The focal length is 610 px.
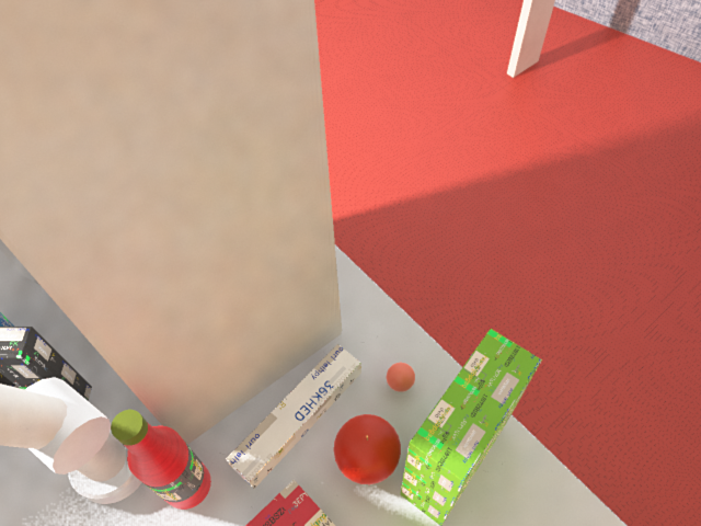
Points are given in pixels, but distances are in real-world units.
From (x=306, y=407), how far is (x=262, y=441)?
0.227 feet

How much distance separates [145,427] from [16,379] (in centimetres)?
24.4

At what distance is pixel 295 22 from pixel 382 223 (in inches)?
58.32

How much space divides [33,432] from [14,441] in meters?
0.02

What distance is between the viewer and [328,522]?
2.393ft

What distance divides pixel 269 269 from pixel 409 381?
0.910 feet

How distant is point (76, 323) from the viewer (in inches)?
20.44

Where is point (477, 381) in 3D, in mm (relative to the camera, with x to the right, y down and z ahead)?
(129, 121, 614)

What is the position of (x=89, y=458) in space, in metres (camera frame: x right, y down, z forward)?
(-0.283, 0.212, 0.663)

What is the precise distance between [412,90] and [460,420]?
1855 millimetres

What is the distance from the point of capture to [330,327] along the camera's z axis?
848mm

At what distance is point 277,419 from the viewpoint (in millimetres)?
784

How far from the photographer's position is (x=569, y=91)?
2.24 metres

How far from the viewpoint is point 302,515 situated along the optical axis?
2.409 feet

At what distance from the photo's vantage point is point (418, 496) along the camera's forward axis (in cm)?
70.7

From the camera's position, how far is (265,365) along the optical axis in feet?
2.62

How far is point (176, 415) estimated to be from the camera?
0.73 meters

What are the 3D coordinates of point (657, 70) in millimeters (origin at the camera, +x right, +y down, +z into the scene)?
(1178, -737, 2290)
